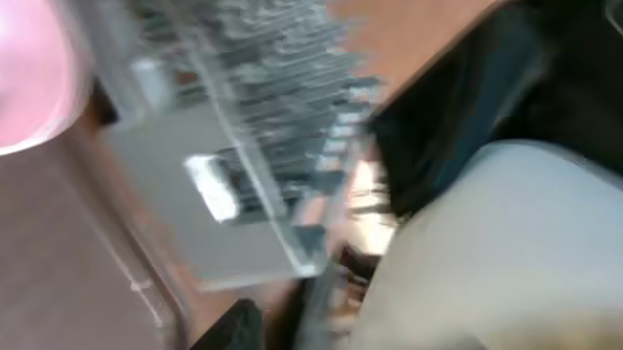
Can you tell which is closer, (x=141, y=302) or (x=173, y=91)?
(x=173, y=91)

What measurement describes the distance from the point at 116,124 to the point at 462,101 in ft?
0.86

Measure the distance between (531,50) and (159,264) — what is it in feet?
0.95

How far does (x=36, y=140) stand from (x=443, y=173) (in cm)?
18.8

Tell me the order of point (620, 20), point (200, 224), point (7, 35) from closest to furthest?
1. point (620, 20)
2. point (7, 35)
3. point (200, 224)

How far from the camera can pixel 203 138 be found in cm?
30.0

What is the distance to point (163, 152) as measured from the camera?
31.1 centimetres

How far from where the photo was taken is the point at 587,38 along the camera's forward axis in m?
0.13

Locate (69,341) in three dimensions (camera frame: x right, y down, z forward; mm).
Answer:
(-139, 95, 256)

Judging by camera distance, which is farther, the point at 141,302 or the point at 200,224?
the point at 200,224

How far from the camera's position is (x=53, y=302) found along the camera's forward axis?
25.1cm

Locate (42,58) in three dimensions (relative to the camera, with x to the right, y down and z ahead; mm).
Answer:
(-143, -62, 236)

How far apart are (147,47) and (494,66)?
9.03 inches

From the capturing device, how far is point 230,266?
357 mm

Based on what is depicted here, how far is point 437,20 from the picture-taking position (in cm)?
71.3

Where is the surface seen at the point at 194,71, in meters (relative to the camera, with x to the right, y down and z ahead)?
(-0.074, -0.065, 0.277)

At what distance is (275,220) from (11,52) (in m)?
0.19

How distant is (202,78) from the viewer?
0.911ft

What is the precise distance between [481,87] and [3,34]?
24.7 cm

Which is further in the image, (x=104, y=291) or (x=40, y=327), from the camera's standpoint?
(x=104, y=291)

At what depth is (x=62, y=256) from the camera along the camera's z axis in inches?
10.21

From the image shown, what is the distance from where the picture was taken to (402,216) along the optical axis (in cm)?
9.4

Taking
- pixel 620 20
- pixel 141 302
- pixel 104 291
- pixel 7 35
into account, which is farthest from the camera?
pixel 141 302
